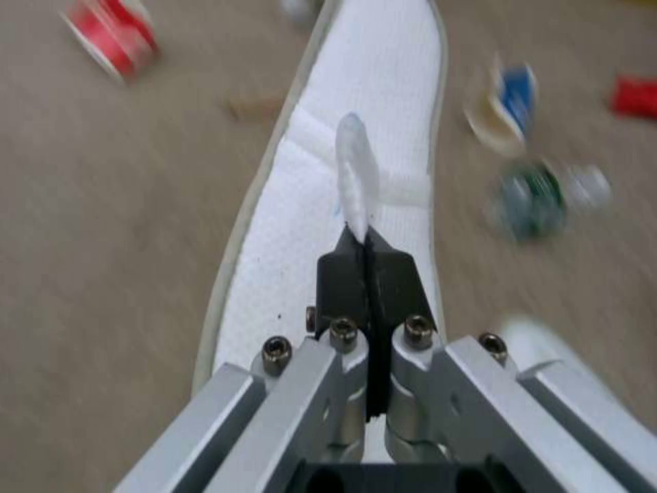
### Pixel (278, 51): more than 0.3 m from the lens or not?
yes

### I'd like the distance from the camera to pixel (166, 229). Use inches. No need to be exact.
16 in

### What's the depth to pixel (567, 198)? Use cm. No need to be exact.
44 cm

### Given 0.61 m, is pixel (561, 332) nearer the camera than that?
yes

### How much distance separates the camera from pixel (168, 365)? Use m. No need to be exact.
0.32 m

